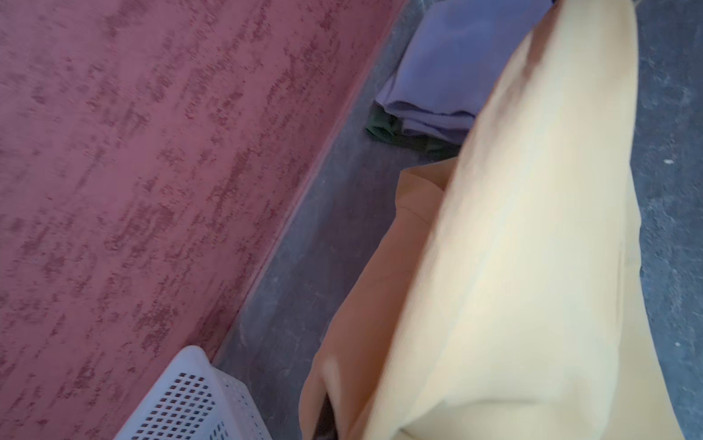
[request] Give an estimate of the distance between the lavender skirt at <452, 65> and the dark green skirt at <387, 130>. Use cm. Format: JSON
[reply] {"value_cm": 12.2}
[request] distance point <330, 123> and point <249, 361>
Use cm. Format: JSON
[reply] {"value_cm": 41.8}
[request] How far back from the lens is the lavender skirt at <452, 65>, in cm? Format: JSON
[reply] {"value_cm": 42.8}
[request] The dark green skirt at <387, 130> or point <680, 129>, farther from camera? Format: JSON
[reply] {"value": "dark green skirt at <387, 130>"}
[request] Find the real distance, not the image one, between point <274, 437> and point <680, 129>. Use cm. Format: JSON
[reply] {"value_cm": 57.7}
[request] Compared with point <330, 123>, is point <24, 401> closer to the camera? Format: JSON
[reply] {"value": true}
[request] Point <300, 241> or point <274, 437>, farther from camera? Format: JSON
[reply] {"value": "point <300, 241>"}
